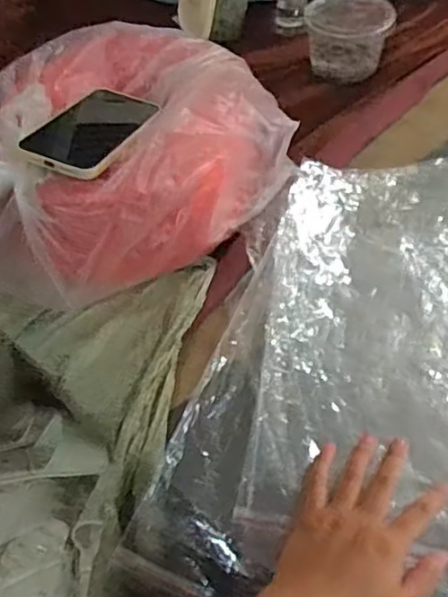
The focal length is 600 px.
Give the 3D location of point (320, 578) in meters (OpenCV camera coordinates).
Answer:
(0.065, 0.189, 0.405)

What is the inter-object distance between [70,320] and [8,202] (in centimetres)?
12.9

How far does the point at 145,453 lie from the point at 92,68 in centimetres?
39.9

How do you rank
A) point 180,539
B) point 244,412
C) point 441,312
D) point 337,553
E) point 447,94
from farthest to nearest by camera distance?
point 447,94 > point 441,312 > point 244,412 > point 180,539 > point 337,553

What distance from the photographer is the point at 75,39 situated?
630mm

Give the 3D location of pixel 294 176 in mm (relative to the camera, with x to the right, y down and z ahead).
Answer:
(73, -128, 629)

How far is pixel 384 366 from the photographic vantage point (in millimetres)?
533

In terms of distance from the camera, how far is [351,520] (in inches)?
17.22

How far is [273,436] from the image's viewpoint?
49.6cm

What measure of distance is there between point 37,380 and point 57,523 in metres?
0.20

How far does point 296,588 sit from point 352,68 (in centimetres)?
62.5

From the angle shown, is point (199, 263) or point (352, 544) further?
point (199, 263)

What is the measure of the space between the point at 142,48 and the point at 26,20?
0.65 meters

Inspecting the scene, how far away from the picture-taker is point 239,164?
22.33 inches

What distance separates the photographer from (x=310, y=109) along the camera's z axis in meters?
0.73

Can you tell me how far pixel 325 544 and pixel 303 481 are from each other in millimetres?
60

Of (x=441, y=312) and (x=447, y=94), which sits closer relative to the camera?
(x=441, y=312)

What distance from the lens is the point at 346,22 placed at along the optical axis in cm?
74.4

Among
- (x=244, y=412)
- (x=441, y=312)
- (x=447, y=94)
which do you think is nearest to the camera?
(x=244, y=412)

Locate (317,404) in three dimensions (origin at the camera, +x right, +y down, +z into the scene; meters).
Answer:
(0.080, 0.091, 0.516)

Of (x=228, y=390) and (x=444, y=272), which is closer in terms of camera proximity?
(x=228, y=390)

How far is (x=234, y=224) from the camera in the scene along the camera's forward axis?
1.994 feet

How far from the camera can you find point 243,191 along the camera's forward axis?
60.1 cm
